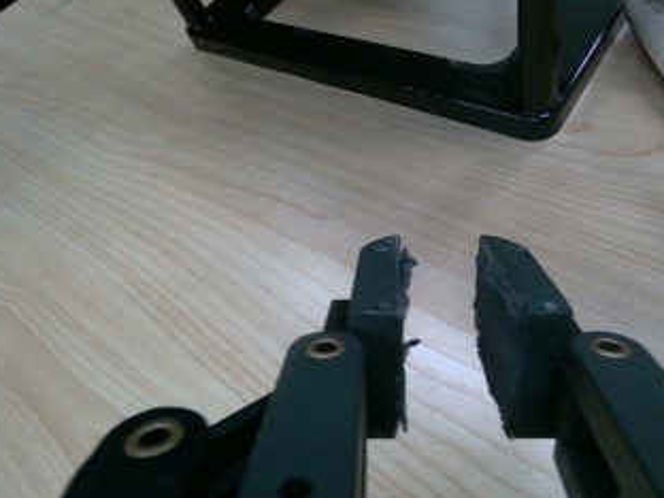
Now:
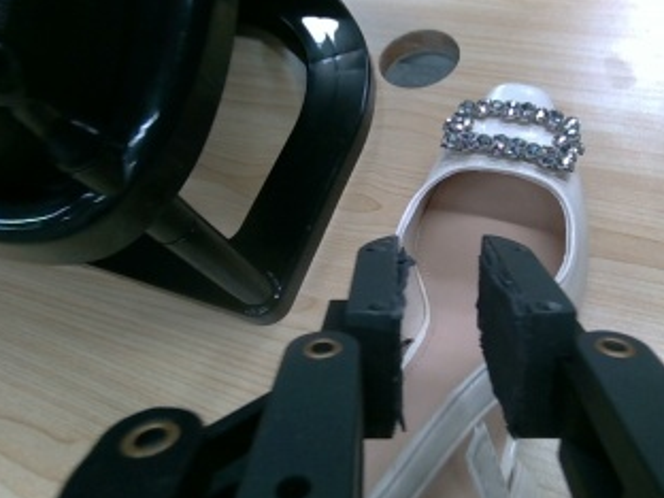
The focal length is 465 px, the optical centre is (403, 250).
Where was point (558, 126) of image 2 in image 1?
out of view
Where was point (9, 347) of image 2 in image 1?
[262, 142]
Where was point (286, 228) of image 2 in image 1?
[561, 56]
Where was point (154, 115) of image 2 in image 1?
out of view
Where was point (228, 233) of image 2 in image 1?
[486, 67]
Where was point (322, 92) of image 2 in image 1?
out of view
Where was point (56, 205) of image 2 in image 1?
out of view
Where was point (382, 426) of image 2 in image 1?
on the gripper
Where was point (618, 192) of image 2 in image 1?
out of view
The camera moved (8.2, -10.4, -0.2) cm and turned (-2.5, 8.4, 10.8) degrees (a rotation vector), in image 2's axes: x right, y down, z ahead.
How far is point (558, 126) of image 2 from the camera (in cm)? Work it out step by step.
In image 1: out of view, so can't triangulate
Estimated depth ≈ 18.9 cm
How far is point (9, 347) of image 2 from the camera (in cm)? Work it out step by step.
In image 1: (262, 142)
Lens distortion: small
With the camera's turn undone = (262, 142) rotated by (2.5, -8.4, -10.8) degrees = (160, 150)
Parallax in y = 150 - 347 = -197 px
Pixels from centre = 150 - 250 = -100 px
Depth = (focal length * move down - pixels from centre * move ahead) / parallax = (465 * (-10.4) - (-100) * (-0.2)) / (-197) = (-4836 - 20) / (-197) = -4856 / (-197) = 24.6 cm
